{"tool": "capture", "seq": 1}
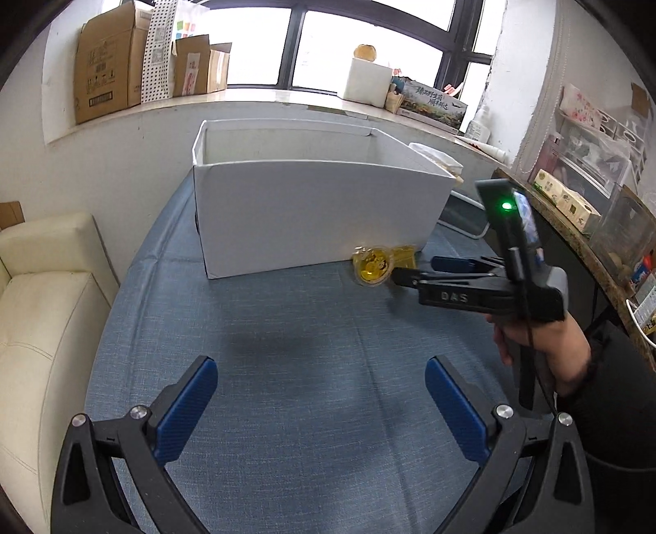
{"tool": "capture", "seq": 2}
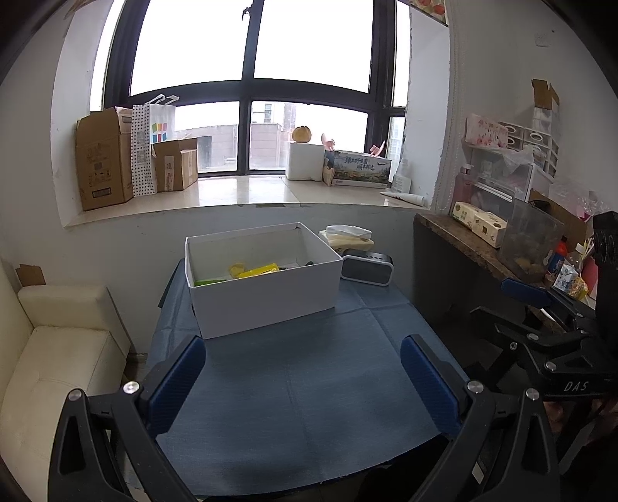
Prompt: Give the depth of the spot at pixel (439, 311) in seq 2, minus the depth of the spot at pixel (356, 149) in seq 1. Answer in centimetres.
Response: 85.6 centimeters

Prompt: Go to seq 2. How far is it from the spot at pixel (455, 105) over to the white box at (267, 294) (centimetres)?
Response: 96.9 centimeters

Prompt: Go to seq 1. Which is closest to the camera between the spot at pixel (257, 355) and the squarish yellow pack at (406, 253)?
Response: the spot at pixel (257, 355)

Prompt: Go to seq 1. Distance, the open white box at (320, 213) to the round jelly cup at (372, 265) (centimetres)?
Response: 7.7 centimeters

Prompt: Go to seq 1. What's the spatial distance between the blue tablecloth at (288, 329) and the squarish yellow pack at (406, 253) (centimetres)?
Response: 15.8 centimeters

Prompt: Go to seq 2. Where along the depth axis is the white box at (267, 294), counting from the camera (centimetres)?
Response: 40.6 centimeters

